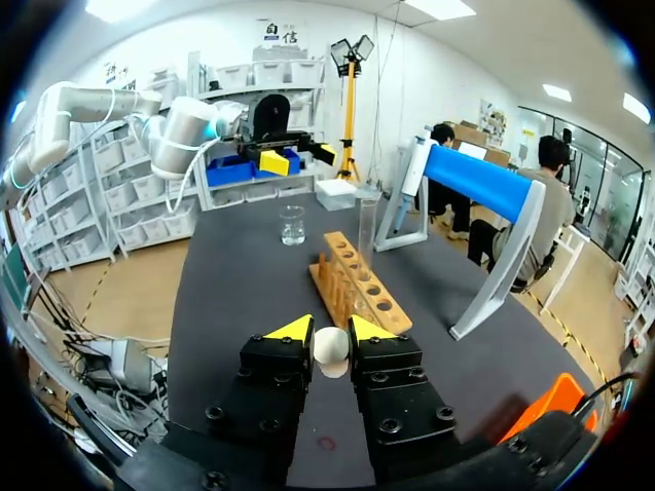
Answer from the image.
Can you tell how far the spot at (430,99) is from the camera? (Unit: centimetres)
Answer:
239 cm
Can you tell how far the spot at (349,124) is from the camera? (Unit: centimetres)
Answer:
175 cm
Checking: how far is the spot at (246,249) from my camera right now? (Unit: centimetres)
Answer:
53 cm
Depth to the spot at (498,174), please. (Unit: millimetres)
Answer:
240 mm
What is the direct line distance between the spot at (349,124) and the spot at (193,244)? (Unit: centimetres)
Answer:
174 cm
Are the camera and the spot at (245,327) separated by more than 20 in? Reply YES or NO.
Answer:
NO
